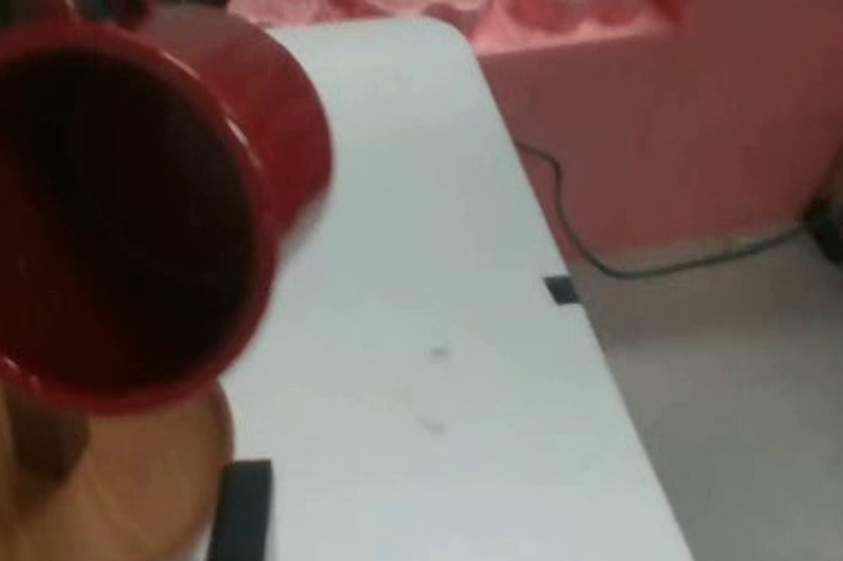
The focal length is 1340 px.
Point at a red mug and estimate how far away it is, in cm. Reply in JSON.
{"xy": [107, 185], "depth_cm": 42.3}
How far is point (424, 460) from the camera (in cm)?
58.2
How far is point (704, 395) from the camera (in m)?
1.348
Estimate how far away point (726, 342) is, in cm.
139.3
